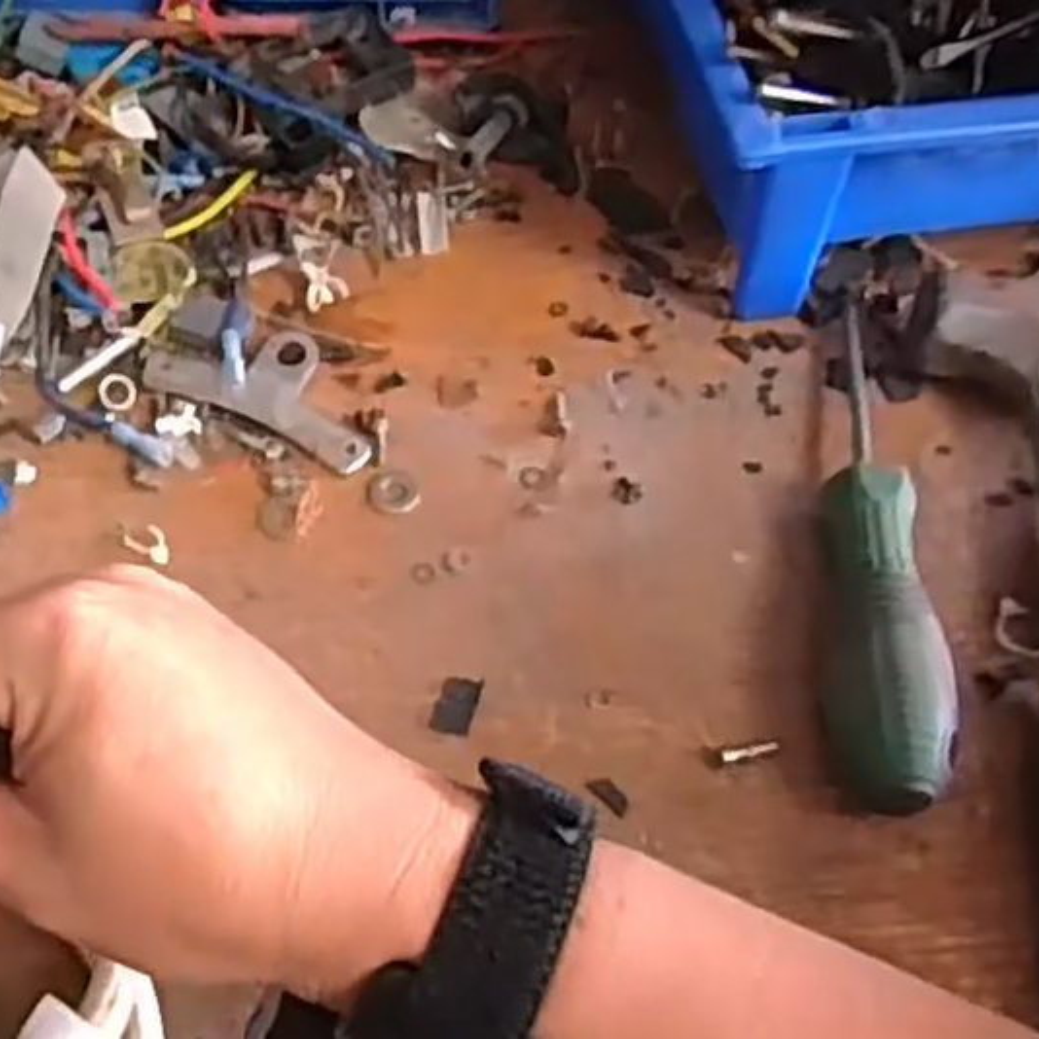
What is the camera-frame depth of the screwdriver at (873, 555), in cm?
41.5
